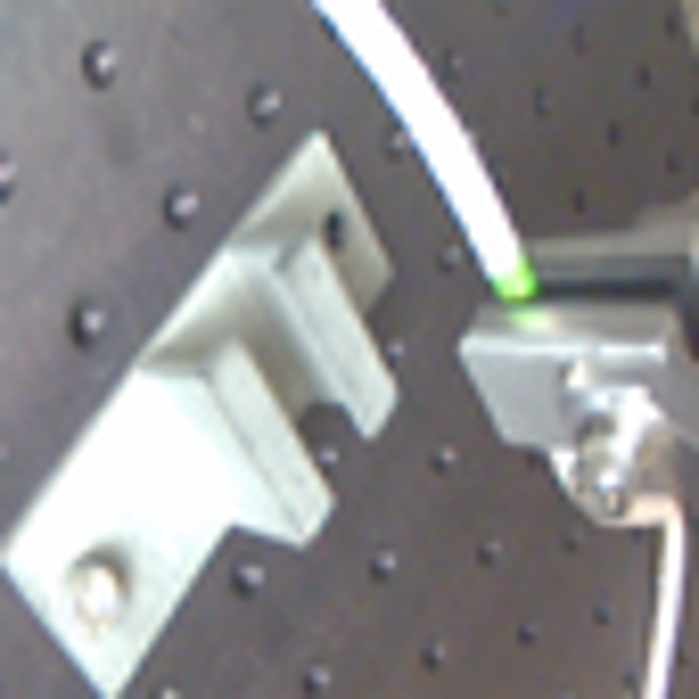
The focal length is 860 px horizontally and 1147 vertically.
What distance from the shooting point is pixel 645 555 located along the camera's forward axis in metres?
0.251

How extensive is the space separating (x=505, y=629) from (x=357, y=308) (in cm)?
7.7

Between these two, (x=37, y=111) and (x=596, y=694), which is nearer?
(x=37, y=111)

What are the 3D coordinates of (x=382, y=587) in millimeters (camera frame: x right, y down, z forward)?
(7, 38, 183)

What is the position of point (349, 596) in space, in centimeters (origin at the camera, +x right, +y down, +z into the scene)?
(0.0, 3.9, 17.8)

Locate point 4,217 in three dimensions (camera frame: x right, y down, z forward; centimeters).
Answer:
(-5.6, -1.6, 13.2)

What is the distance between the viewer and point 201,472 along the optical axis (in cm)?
15.3

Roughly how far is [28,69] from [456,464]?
0.115 meters

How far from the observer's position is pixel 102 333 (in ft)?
0.469

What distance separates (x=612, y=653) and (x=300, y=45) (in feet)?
0.525

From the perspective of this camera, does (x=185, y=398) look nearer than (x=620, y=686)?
Yes

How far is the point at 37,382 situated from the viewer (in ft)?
0.444

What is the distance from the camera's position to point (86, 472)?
139 mm

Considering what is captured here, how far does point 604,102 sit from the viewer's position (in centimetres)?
23.8

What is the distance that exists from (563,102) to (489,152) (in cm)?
3.4

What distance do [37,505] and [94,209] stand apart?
3.9cm

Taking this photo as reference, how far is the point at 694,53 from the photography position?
0.274 meters

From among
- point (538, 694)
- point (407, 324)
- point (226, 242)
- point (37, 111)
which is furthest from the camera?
point (538, 694)

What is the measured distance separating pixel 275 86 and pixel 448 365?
6.3cm

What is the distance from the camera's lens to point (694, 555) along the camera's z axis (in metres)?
0.272

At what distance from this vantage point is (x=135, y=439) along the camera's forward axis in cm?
14.5

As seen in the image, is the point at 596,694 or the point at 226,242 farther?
the point at 596,694

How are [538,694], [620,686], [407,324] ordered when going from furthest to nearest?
[620,686] > [538,694] > [407,324]
